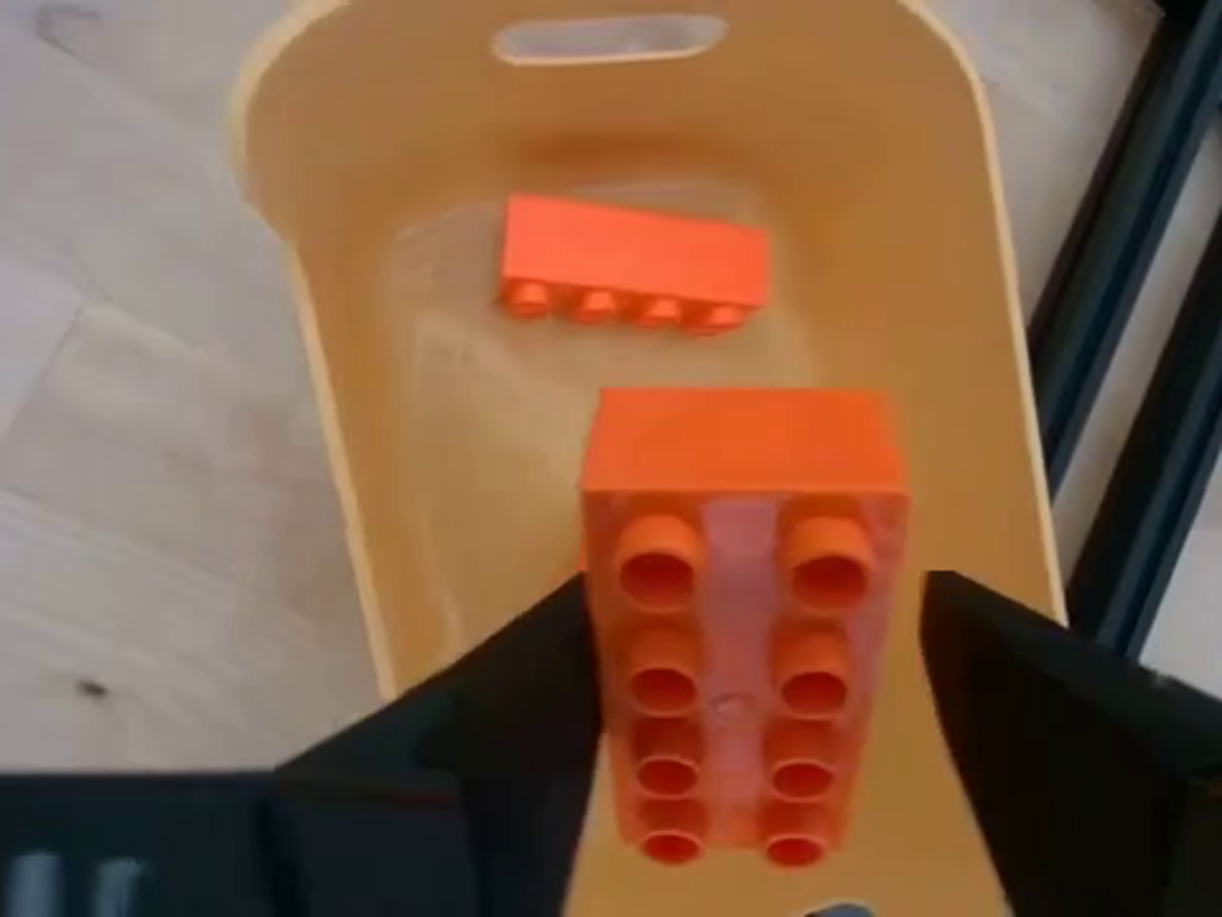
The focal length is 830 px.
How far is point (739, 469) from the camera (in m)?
0.08
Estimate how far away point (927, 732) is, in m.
0.20
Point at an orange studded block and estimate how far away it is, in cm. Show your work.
Location: (742, 480)
Edges: (596, 629), (884, 629)
Apparent size = 884 - 596 = 288 px
Real size ~ 3.1 cm
Depth = focal length * real size / apparent size = 830 * 3.1 / 288 = 8.9 cm
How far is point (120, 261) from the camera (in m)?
0.19
